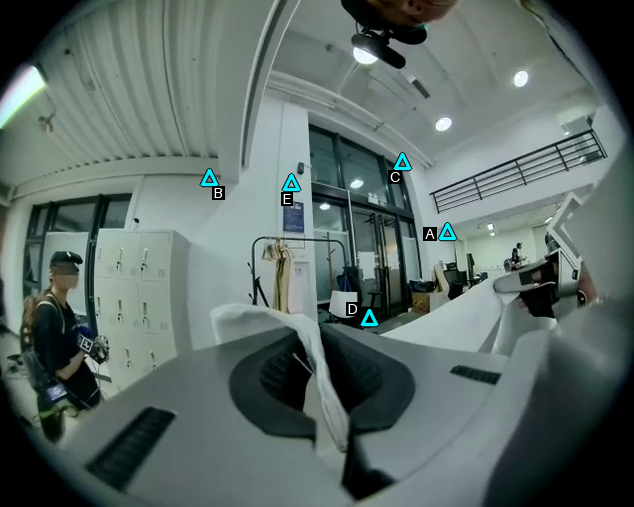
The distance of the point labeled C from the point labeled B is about 568 centimetres.
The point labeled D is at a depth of 195 centimetres.
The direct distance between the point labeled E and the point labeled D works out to 227 centimetres.
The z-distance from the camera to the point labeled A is 499 centimetres.
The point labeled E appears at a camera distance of 213 centimetres.
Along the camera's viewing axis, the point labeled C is 440 centimetres out.
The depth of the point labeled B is 161 centimetres.
